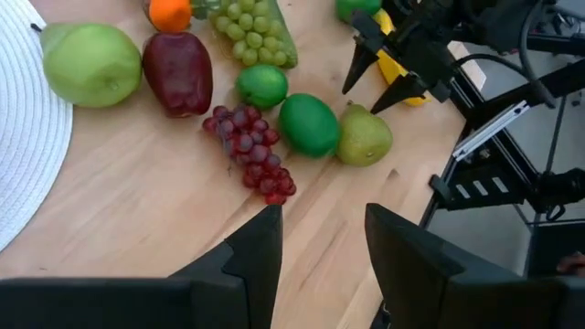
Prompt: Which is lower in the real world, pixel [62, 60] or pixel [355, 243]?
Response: Pixel [355, 243].

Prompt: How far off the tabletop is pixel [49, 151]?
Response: 0.0 cm.

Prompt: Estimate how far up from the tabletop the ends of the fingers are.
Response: 22.8 cm.

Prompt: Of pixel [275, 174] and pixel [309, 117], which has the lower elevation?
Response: Pixel [275, 174].

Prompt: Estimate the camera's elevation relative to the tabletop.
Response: 32.0 cm.

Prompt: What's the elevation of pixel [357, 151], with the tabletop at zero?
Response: 4.7 cm.

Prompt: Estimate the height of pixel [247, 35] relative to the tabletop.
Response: 3.9 cm.

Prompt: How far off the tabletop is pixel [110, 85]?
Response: 4.5 cm.

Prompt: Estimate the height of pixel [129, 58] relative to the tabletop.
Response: 5.7 cm.

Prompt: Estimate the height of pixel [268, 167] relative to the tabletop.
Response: 4.1 cm.

